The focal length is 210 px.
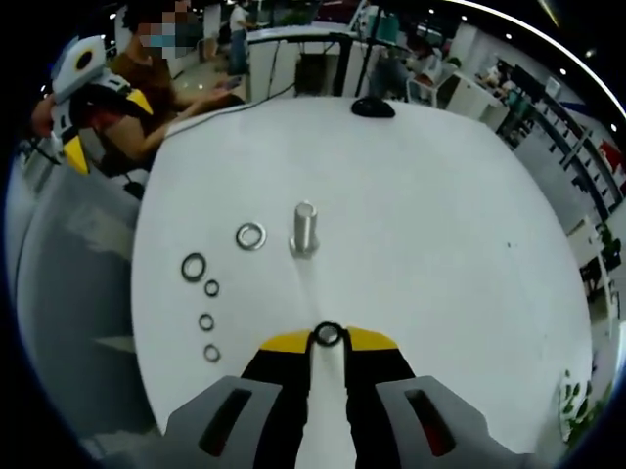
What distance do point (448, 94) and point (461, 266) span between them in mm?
3250

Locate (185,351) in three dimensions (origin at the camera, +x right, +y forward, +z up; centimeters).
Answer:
(-13.7, 15.5, -11.4)

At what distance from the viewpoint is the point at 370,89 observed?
62.41 inches

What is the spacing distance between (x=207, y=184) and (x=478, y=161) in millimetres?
600

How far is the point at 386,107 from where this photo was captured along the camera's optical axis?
39.4cm

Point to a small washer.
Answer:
(330, 325)

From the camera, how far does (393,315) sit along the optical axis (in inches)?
7.83

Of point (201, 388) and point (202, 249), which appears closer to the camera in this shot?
point (201, 388)

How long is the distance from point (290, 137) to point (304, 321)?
29.2 centimetres

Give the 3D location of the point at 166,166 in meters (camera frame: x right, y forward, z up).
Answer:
(-0.268, 0.274, 0.126)

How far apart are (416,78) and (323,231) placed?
1.96 m

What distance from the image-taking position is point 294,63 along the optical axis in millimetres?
1341

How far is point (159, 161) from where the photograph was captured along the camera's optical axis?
27.9 centimetres

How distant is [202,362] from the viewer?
0.15 meters

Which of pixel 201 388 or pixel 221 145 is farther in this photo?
pixel 221 145

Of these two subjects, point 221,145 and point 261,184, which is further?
point 221,145

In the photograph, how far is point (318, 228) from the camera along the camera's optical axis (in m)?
0.24

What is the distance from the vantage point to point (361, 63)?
1334 millimetres
